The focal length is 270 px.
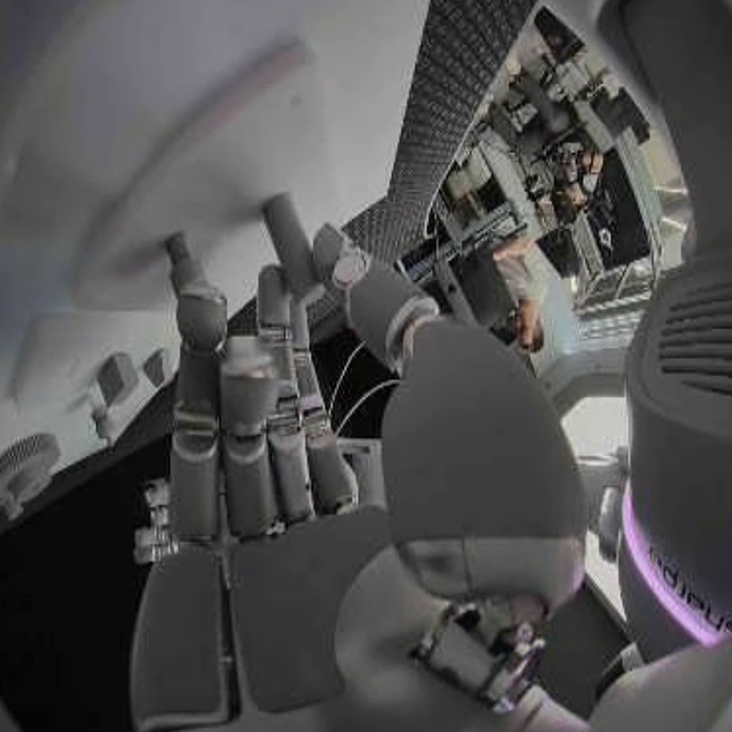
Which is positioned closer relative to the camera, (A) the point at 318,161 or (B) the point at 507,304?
(A) the point at 318,161

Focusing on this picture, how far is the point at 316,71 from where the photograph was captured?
2.60 inches

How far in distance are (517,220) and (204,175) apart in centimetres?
150.8

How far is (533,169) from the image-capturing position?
212.6 centimetres

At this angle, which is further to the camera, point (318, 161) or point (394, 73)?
point (318, 161)

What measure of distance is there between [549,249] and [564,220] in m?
0.485

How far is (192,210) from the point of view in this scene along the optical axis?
79 mm

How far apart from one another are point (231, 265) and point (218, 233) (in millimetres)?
37

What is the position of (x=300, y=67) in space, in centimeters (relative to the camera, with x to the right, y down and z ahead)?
(-2.1, -7.6, 6.1)

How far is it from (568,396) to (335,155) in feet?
11.772

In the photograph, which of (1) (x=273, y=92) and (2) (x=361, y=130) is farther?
(2) (x=361, y=130)

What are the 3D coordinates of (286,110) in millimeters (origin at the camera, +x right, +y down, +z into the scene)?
(-28, -72, 73)

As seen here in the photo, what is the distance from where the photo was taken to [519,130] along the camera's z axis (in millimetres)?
1677

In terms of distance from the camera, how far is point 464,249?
1.245 meters

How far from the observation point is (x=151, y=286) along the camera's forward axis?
94mm

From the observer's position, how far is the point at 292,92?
0.221 ft

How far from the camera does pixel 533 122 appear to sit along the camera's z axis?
1.614 metres

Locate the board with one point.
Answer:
(116, 106)
